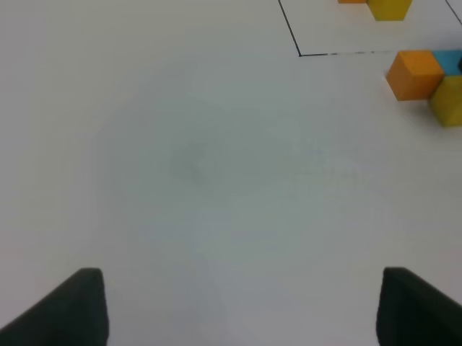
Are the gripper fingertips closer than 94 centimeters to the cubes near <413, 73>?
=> yes
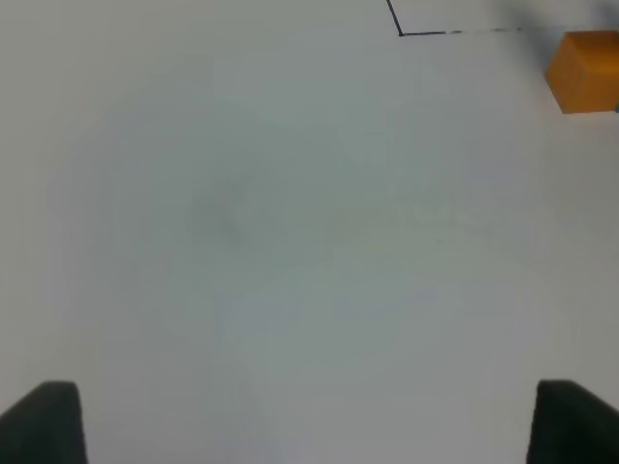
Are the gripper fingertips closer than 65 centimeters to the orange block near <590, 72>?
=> yes
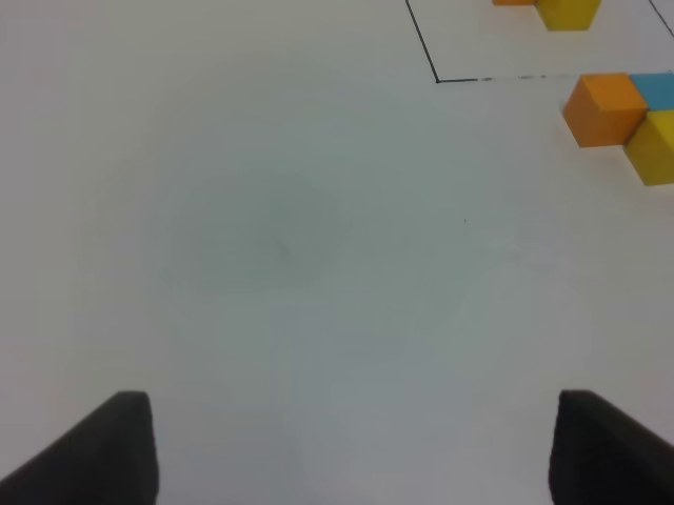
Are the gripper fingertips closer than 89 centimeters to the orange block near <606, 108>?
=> yes
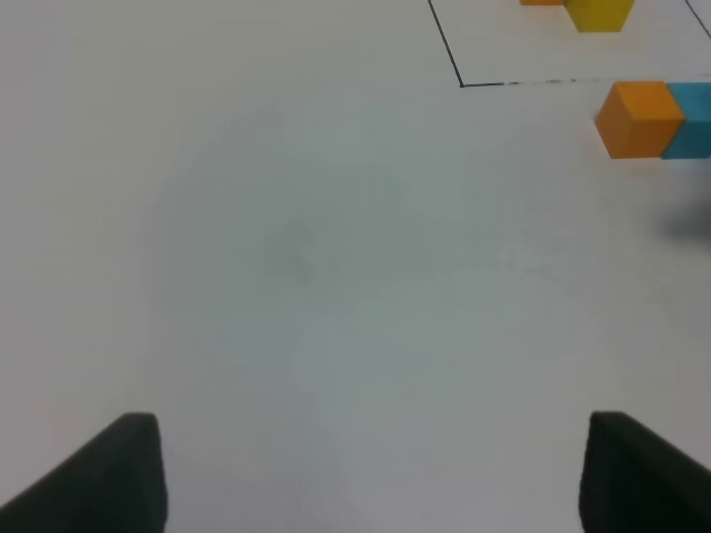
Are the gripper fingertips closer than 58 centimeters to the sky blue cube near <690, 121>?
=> yes
